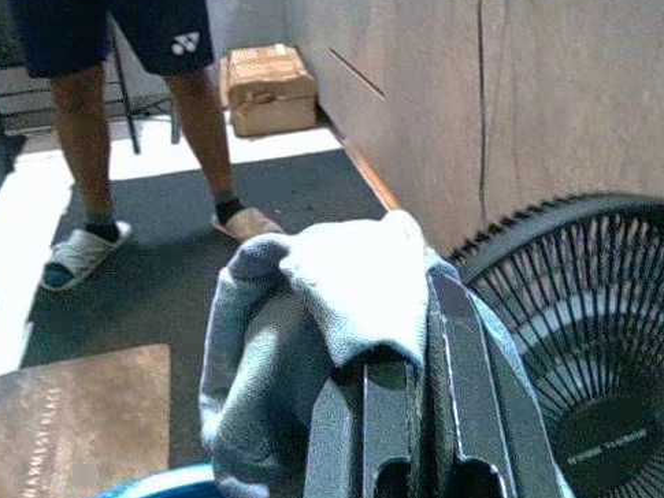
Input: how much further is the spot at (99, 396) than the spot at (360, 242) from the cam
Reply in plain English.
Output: Something like 0.934 metres.
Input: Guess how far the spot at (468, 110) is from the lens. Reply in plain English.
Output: Depth: 0.963 metres.
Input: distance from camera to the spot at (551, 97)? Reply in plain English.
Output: 0.743 metres or so.
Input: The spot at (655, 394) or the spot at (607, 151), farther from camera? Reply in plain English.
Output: Looks like the spot at (607, 151).
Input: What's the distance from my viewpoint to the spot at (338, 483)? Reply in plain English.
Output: The camera is 0.065 metres from the spot at (338, 483).
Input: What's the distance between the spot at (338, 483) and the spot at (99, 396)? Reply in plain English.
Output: 1.076 metres
